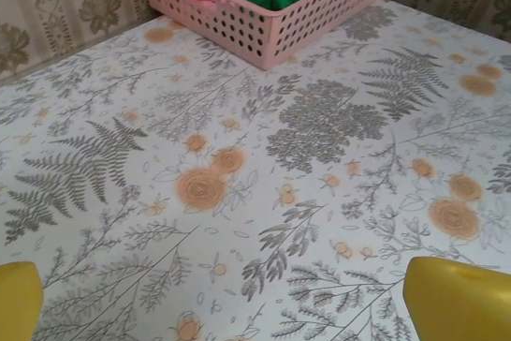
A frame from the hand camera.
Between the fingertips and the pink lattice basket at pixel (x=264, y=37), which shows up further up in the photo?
the pink lattice basket at pixel (x=264, y=37)

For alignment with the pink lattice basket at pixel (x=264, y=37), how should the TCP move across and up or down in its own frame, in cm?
right: 5.3; up: 0.0

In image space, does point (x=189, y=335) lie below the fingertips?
yes

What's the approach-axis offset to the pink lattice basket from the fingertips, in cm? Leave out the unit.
35.1

